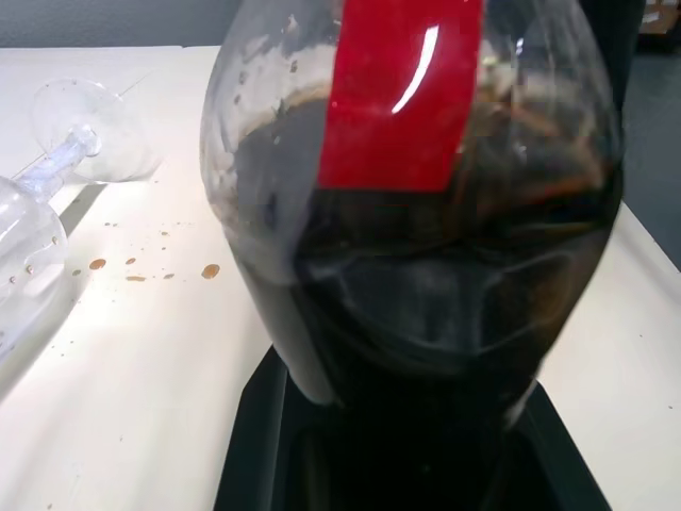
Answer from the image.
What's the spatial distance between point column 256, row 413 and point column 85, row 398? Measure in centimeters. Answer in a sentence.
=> The actual distance between point column 256, row 413 and point column 85, row 398 is close to 13.9 centimeters.
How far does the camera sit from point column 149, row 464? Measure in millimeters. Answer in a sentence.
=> In this image, the depth of point column 149, row 464 is roughly 148 millimeters.
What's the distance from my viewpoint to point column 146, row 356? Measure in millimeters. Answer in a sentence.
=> From where the picture was taken, point column 146, row 356 is about 183 millimeters away.
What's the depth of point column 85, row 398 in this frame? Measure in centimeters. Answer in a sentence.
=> From the lens, point column 85, row 398 is about 16.8 centimeters away.
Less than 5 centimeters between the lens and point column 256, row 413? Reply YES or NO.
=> NO
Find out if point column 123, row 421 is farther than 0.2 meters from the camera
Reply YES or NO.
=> NO
